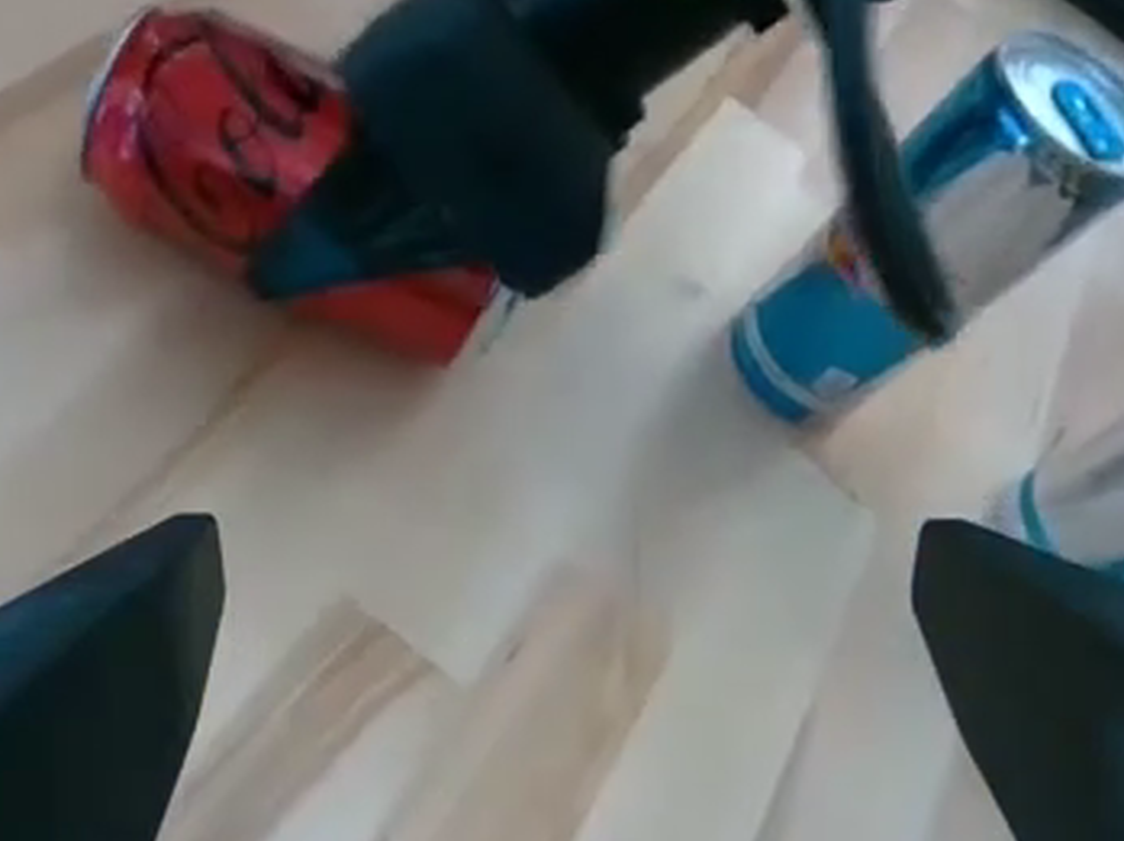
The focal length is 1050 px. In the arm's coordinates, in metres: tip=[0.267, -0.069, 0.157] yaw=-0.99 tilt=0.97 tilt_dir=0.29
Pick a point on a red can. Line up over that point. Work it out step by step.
Red can: at (220, 114)
Where the gripper would land: (244, 823)
Gap right in the image ≈ -0.036 m
Gap up in the image ≈ 0.169 m
Image right, in the arm's axes = (cos(yaw), sin(yaw)) = (cos(-0.99), sin(-0.99)) = (0.549, -0.836)
Image up, in the arm's axes = (-sin(yaw), cos(yaw)) = (0.836, 0.549)
Move = gap right * image right + gap up * image up = -0.036 * (0.549, -0.836) + 0.169 * (0.836, 0.549) = (0.122, 0.123) m
Target = tip + move = (0.267, -0.069) + (0.122, 0.123) = (0.389, 0.054) m
Length of the move = sqrt(0.122^2 + 0.123^2) = 0.173 m
Already lined up (within 0.02 m)? 0.173 >= 0.02, so no
